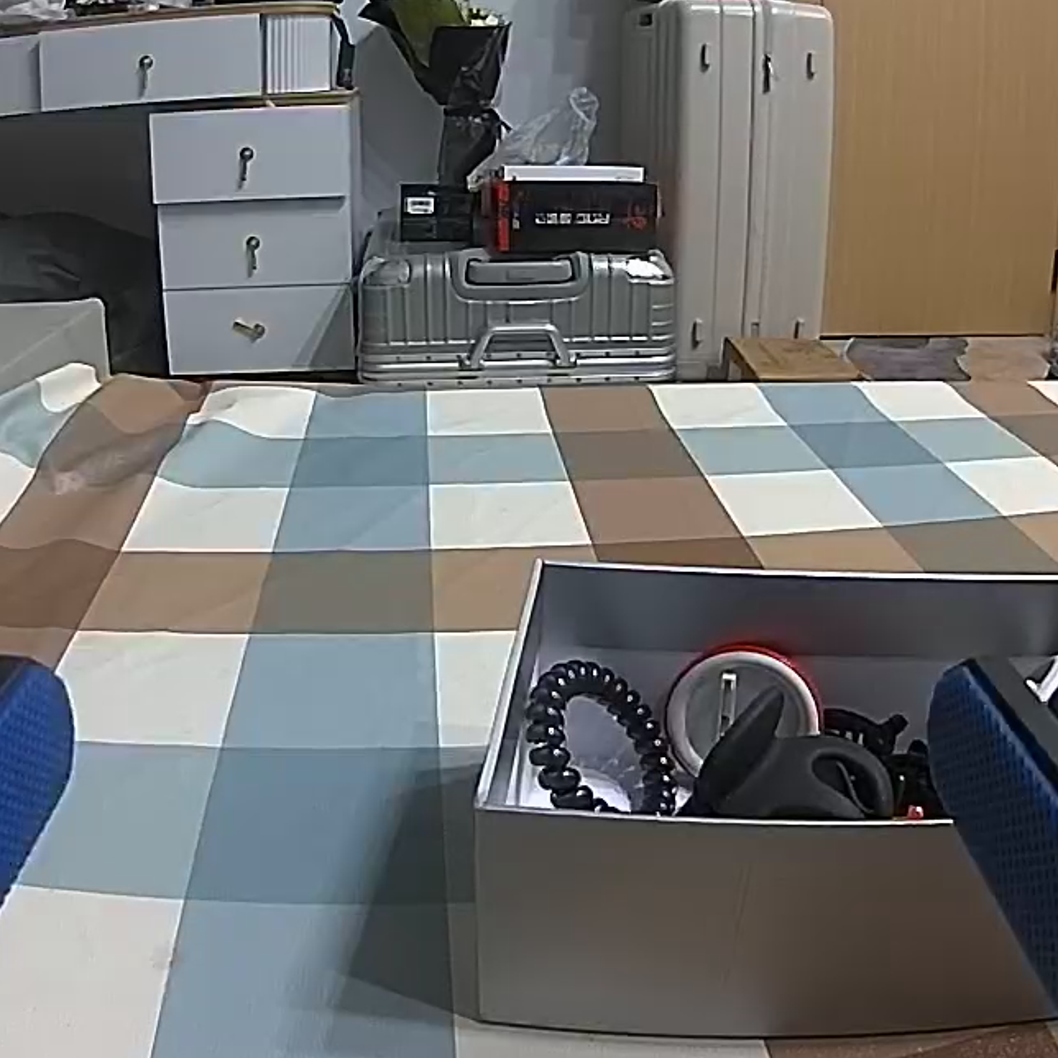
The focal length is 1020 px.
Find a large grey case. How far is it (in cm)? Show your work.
Location: (446, 316)
Edges: (357, 304), (676, 304)
Span in the image = 676 - 357 = 319 px
Real span ~ 47.4 cm
Distance = focal length * real span / span in the image = 1020 * 47.4 / 319 = 151.6 cm
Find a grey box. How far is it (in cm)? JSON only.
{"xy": [610, 924], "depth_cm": 16.9}
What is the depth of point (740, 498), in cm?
44.4
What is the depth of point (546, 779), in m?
0.220
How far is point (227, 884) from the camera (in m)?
0.220
